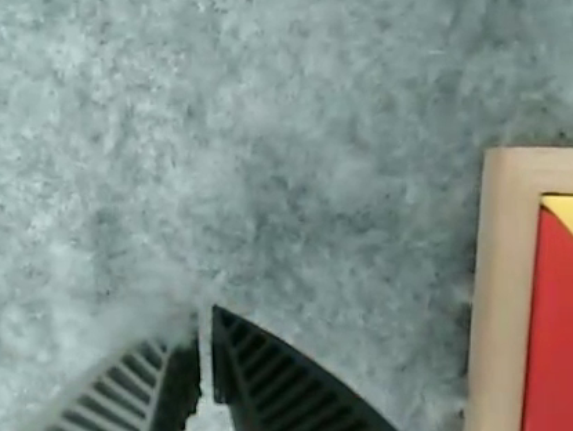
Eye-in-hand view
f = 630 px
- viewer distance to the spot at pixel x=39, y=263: 5.1 inches
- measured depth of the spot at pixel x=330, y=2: 5.0 inches
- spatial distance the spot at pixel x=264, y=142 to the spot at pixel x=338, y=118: 0.6 inches
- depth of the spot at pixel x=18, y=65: 4.9 inches
